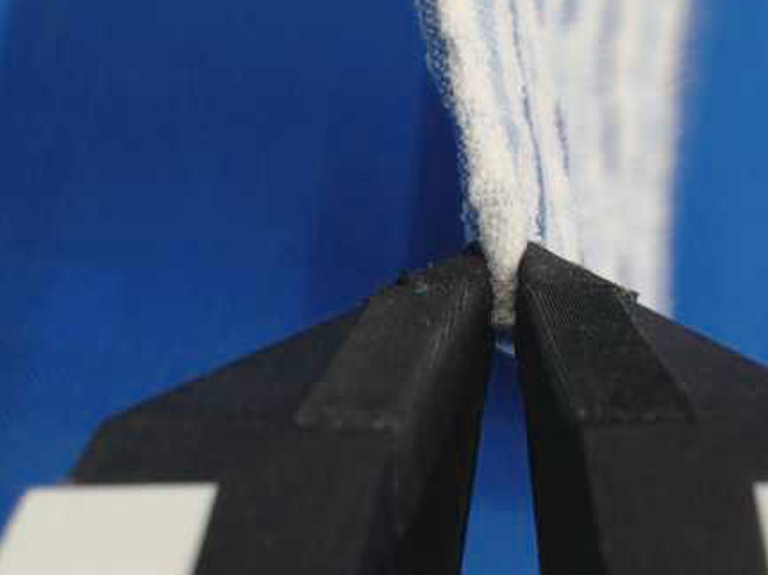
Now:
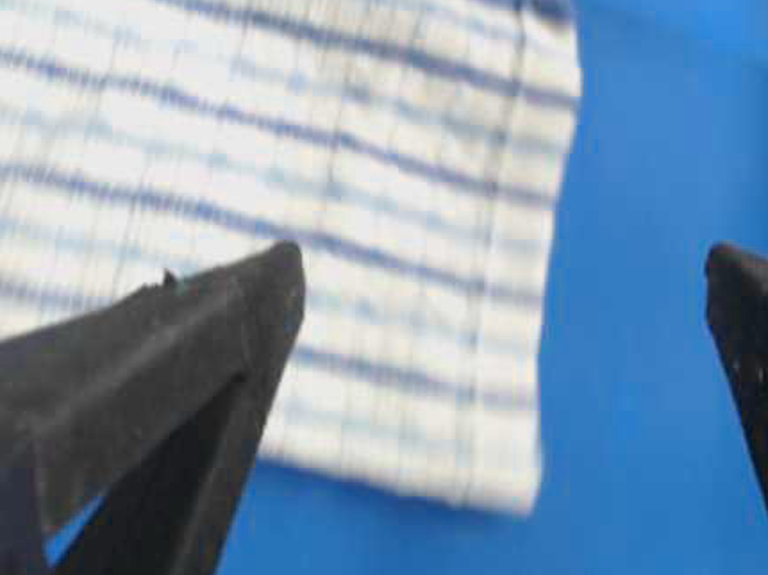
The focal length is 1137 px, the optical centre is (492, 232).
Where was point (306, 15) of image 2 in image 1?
out of view
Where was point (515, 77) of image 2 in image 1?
out of view
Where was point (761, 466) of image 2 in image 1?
on the gripper
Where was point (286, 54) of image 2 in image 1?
out of view
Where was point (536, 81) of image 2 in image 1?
out of view
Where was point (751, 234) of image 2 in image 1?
out of view
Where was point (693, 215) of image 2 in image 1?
out of view
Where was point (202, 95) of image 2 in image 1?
out of view
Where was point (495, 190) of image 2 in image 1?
out of view
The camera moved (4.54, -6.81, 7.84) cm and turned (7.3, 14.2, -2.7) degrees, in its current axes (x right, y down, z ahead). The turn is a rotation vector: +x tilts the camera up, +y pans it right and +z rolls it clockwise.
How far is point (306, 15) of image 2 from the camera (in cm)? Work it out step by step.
Match in image 1: out of view, so can't triangulate
Depth by eye ≈ 27.6 cm
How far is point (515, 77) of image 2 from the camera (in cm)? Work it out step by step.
Match in image 1: out of view, so can't triangulate
Depth by eye ≈ 28.5 cm
